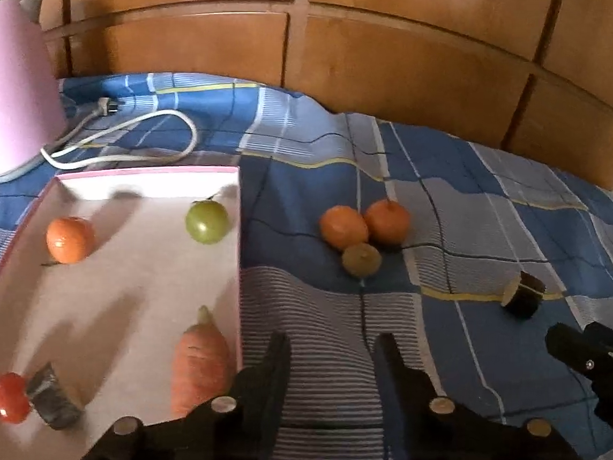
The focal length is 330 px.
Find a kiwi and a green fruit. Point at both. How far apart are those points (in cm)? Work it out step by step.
Kiwi: at (361, 258), depth ≈ 23.7 cm
Green fruit: at (206, 221), depth ≈ 22.2 cm
Offset across the image ≈ 11.4 cm
Depth offset = 23.7 - 22.2 = 1.5 cm
Total distance = √(offset across the image² + depth offset²) = √(11.4² + 1.5²) = 11.5 cm
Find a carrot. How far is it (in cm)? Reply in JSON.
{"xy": [200, 370], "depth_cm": 14.4}
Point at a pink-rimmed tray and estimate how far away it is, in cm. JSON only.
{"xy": [146, 275], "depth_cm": 20.7}
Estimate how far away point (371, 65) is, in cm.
42.1
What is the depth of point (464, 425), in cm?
6.9
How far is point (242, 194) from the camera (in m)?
0.287
